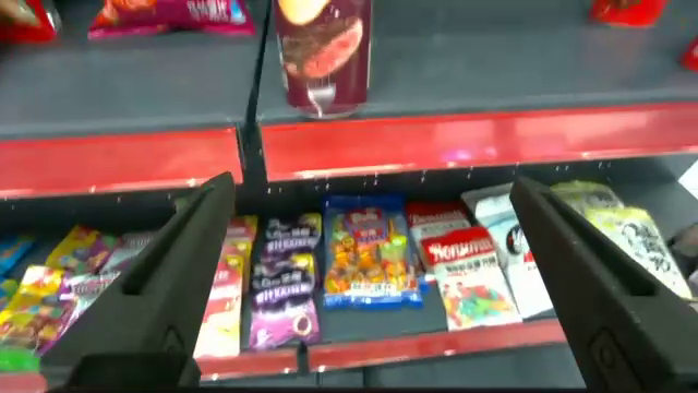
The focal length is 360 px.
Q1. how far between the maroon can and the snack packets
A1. 43.7 cm

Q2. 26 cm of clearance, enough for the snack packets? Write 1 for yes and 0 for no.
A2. 1

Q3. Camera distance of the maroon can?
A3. It's about 22.8 cm away.

